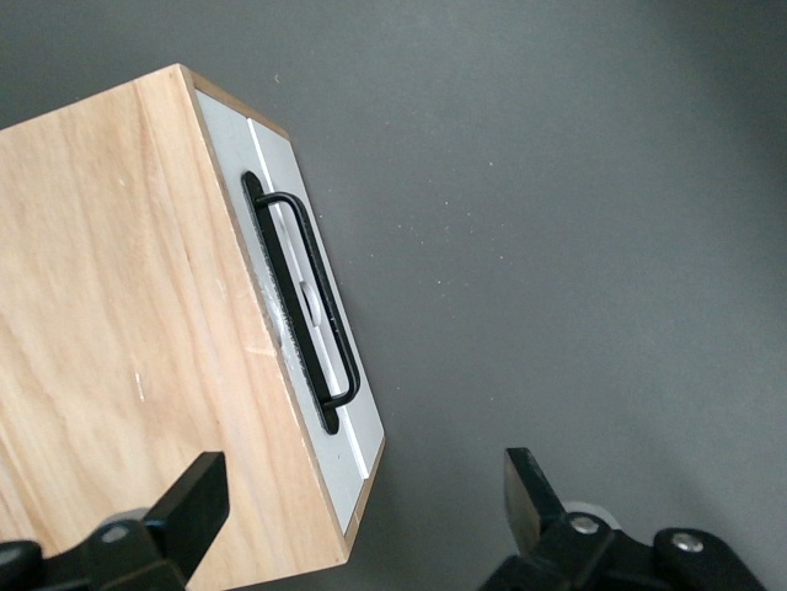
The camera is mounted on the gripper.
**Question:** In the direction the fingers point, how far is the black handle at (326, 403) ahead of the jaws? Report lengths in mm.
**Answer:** Roughly 195 mm.

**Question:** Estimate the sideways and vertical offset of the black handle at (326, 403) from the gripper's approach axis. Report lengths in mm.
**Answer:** You'd move 44 mm left and 33 mm down.

